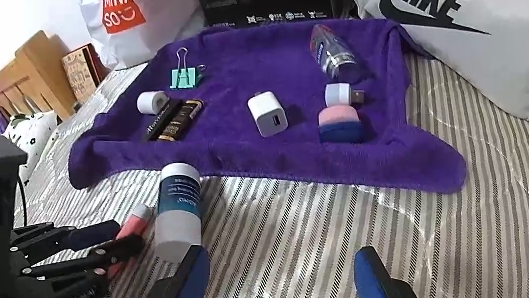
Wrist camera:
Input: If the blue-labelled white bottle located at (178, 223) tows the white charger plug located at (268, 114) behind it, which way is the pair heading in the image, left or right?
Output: Left.
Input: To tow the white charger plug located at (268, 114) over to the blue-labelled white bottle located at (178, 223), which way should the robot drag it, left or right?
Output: Left.
